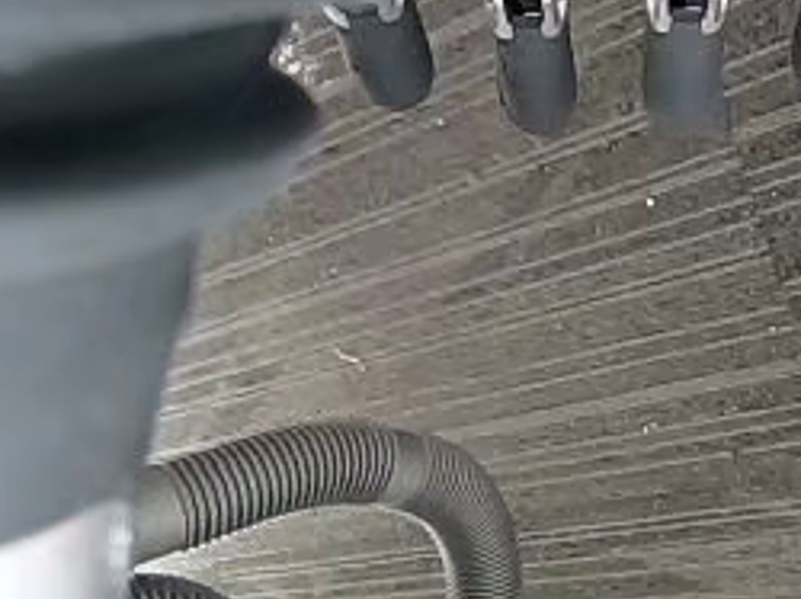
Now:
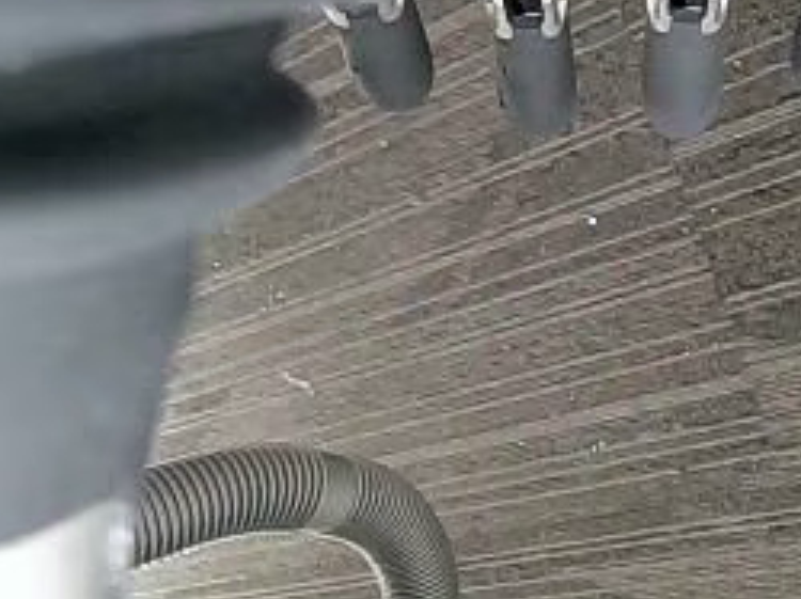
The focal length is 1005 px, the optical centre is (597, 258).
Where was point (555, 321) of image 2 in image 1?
[610, 302]
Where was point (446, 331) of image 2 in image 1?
[499, 309]
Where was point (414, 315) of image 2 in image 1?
[468, 293]
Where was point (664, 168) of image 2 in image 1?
[725, 149]
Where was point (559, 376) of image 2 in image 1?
[611, 357]
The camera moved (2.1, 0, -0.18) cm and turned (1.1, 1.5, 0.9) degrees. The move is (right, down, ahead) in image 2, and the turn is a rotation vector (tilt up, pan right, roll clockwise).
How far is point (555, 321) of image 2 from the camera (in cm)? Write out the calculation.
Match in image 1: (610, 302)
Lens distortion: small
Without the rotation = (610, 302) rotated by (-1.1, -1.5, -0.9) degrees = (585, 321)
Shift in x = 585 − 555 = 30 px
Pixels from centre = 585 − 597 = -12 px
Depth = (focal length × move right − pixels from centre × move ahead) / shift = (1005 × 2.1 − (-12) × (-0.18)) / 30 = (2110.5 − 2.16) / 30 = 2108.34 / 30 = 70.3 cm
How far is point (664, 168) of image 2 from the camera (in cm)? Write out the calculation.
Match in image 1: (725, 149)
Lens distortion: small
Without the rotation = (725, 149) rotated by (-1.1, -1.5, -0.9) degrees = (697, 167)
Shift in x = 697 − 664 = 33 px
Pixels from centre = 697 − 597 = 100 px
Depth = (focal length × move right − pixels from centre × move ahead) / shift = (1005 × 2.1 − 100 × (-0.18)) / 33 = (2110.5 − (-18)) / 33 = 2128.5 / 33 = 64.5 cm
